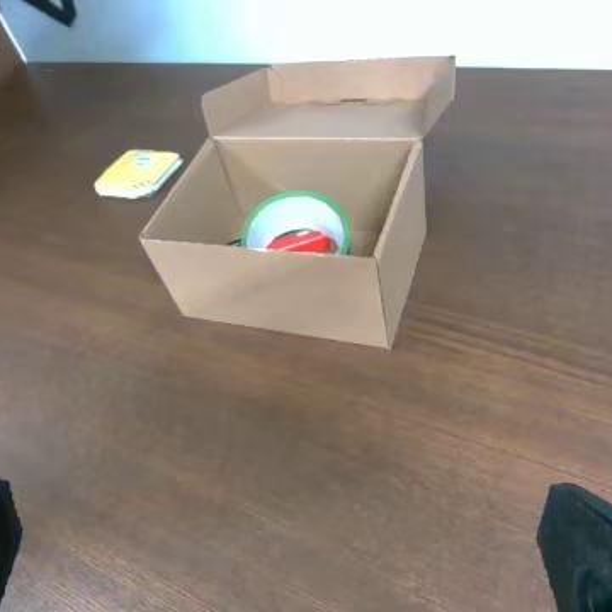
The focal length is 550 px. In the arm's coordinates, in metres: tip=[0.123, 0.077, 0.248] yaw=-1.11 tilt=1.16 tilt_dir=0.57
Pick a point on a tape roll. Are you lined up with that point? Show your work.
Tape roll: pixel (291, 211)
Where the gripper would land, going straight down: below the image
Error right in the image ≈ -0.042 m
Error up in the image ≈ 0.332 m
Image right, in the arm's axes = (cos(yaw), sin(yaw)) = (cos(-1.11), sin(-1.11)) = (0.445, -0.896)
Image up, in the arm's axes = (-sin(yaw), cos(yaw)) = (0.896, 0.445)
Move = error right × image right + error up × image up = -0.042 × (0.445, -0.896) + 0.332 × (0.896, 0.445) = (0.279, 0.185) m
New position = tip + move = (0.123, 0.077) + (0.279, 0.185) = (0.402, 0.262) m
Distance to move = √(0.279² + 0.185²) = 0.335 m
Lined up (within 0.02 m)? 0.335 ≥ 0.02, so no
